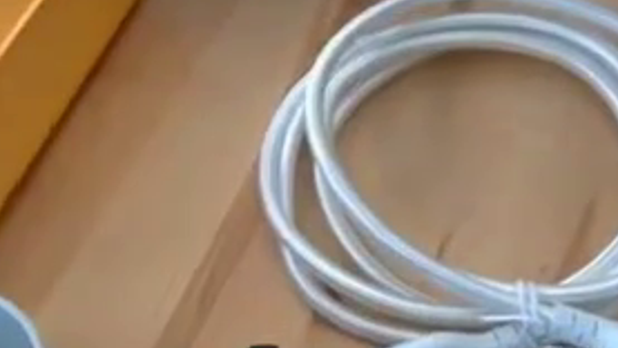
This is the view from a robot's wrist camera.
Operator: distance from camera to the surface at 105,181, in cm?
Robot: 27.5 cm.
Operator: Tell me how far it is between the surface at 143,123 and the surface at 130,286. Answer in cm.
Robot: 7.3 cm.
Operator: Need depth of the surface at 585,311 from the camera. Answer in cm.
Robot: 21.1 cm.
Operator: please estimate depth for the surface at 489,112
Answer in cm.
Robot: 26.9 cm.
